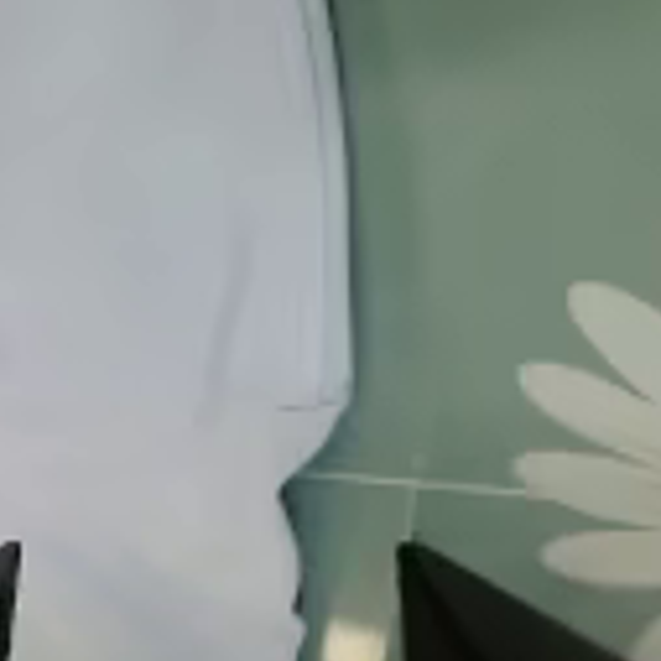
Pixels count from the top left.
Operator: please estimate depth for point 538,637
I need it in centimetres.
Robot: That's 15.9 cm.
Operator: I'd like the distance from the camera to point 356,653. I need it in centimetres.
Robot: Estimated at 28.7 cm.
Operator: At what distance from the camera does point 39,523 appear? I need it in centimetres.
Robot: The camera is 32.4 cm from point 39,523.
Operator: Estimate how far point 356,653 lies from point 39,523 in the physical scene. I need it in centimetres.
Robot: The distance is about 9.7 cm.
Operator: I'm trying to figure out if point 54,325 or point 429,387 is closer to the camera. Which?
Robot: Point 429,387 is closer.
